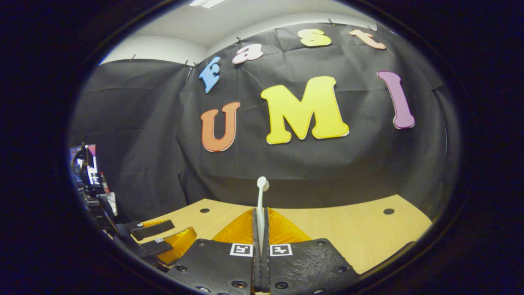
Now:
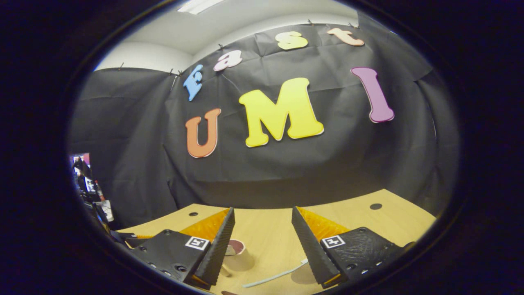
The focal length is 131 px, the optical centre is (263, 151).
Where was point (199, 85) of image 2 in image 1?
[216, 77]
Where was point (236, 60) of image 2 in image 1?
[256, 53]
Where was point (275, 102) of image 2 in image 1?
[300, 99]
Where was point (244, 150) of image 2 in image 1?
[264, 147]
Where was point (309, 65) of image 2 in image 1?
[334, 64]
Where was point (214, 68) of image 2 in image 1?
[233, 60]
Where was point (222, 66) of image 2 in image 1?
[242, 59]
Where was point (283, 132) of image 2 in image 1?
[308, 131]
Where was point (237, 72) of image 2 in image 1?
[258, 66]
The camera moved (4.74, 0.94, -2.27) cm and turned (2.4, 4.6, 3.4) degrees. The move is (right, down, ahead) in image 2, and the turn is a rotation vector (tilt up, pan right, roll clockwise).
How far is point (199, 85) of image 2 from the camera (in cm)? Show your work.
In image 1: (216, 77)
Lens distortion: too large to triangulate
Depth by eye ≈ 78.6 cm
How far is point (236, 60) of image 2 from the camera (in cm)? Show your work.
In image 1: (256, 53)
Lens distortion: too large to triangulate
Depth by eye ≈ 66.6 cm
